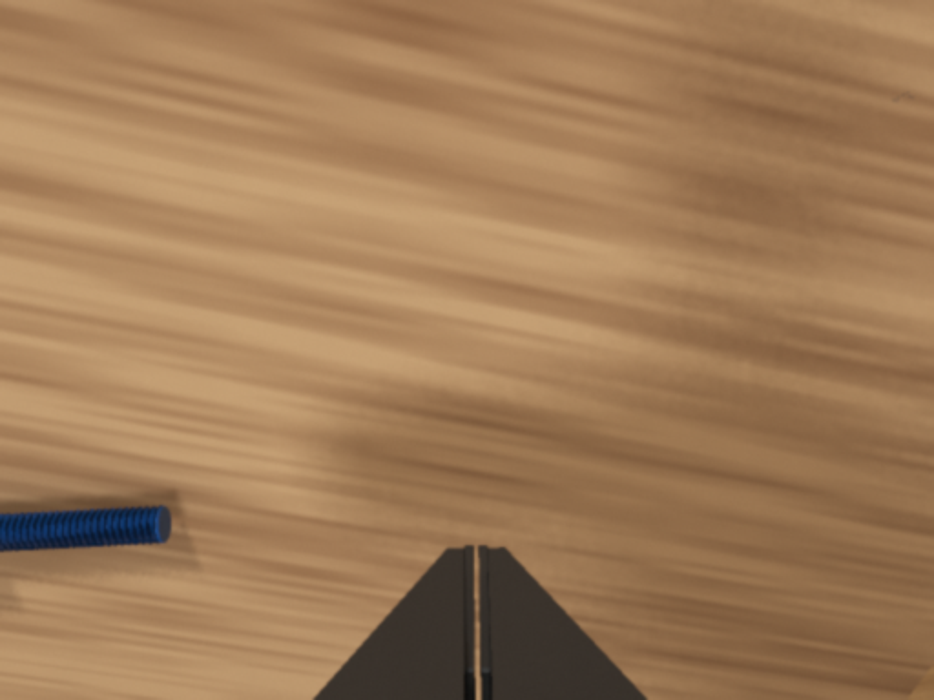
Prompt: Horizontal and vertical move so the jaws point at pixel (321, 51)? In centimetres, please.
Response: 2.4 left, 6.9 up

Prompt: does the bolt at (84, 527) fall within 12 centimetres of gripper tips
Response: Yes.

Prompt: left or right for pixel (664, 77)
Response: right

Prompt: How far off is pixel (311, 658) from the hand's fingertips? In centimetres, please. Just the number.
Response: 9.6

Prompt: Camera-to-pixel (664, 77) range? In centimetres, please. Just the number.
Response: 14.5

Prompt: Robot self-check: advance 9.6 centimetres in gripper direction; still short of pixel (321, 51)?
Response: No.

